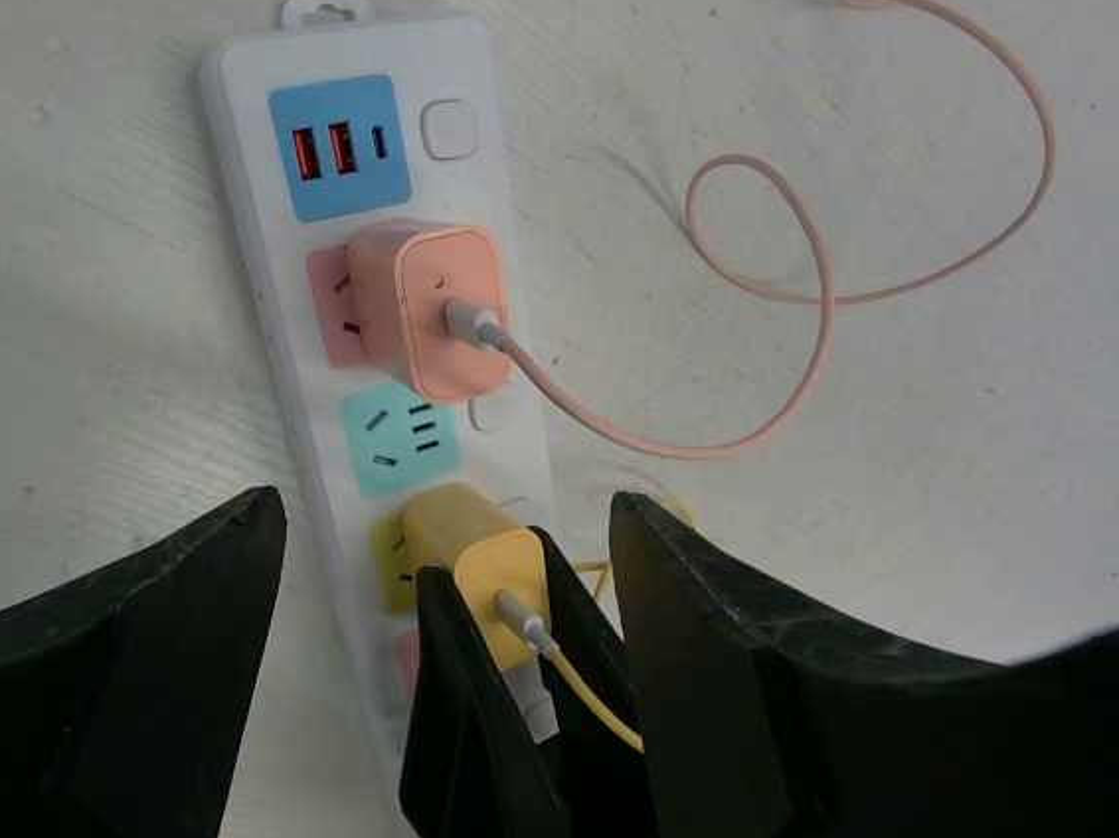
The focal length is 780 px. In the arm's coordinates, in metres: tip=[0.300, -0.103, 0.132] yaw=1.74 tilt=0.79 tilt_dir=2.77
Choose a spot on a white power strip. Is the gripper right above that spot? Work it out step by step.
White power strip: pixel (321, 113)
Spot straight below the gripper: (301, 408)
Error right in the picture ≈ 0.007 m
Error up in the picture ≈ 0.085 m
Picture right, in the arm's axes = (cos(yaw), sin(yaw)) = (cos(1.74), sin(1.74)) = (-0.168, 0.986)
Picture up, in the arm's axes = (-sin(yaw), cos(yaw)) = (-0.986, -0.168)
Move = error right × picture right + error up × picture up = 0.007 × (-0.168, 0.986) + 0.085 × (-0.986, -0.168) = (-0.085, -0.007) m
Target = tip + move = (0.300, -0.103) + (-0.085, -0.007) = (0.215, -0.110) m
Distance to move = √((-0.085)² + (-0.007)²) = 0.085 m
Lined up (within 0.02 m)? 0.085 ≥ 0.02, so no
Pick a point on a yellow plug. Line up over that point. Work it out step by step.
Yellow plug: pixel (457, 532)
Spot straight below the gripper: (301, 408)
Error right in the picture ≈ 0.036 m
Error up in the picture ≈ -0.035 m
Picture right, in the arm's axes = (cos(yaw), sin(yaw)) = (cos(1.74), sin(1.74)) = (-0.168, 0.986)
Picture up, in the arm's axes = (-sin(yaw), cos(yaw)) = (-0.986, -0.168)
Move = error right × picture right + error up × picture up = 0.036 × (-0.168, 0.986) + (-0.035) × (-0.986, -0.168) = (0.028, 0.041) m
Target = tip + move = (0.300, -0.103) + (0.028, 0.041) = (0.328, -0.062) m
Distance to move = √(0.028² + 0.041²) = 0.050 m
Already lined up (within 0.02 m)? 0.050 ≥ 0.02, so no
